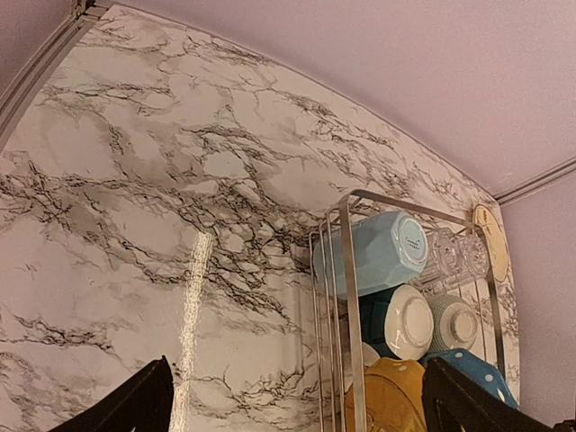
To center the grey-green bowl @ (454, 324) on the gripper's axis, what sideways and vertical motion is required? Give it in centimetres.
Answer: right: 21.8 cm / down: 18.9 cm
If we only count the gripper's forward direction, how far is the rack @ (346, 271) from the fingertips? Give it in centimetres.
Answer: 17.0 cm
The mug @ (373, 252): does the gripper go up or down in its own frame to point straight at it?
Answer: down
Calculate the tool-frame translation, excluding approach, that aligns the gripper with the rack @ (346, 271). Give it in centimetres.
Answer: right: 4.8 cm / down: 6.9 cm
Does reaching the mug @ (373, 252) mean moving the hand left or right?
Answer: right
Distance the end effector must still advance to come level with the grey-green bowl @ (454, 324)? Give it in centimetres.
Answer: 20.6 cm
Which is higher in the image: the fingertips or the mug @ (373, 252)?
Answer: the mug @ (373, 252)
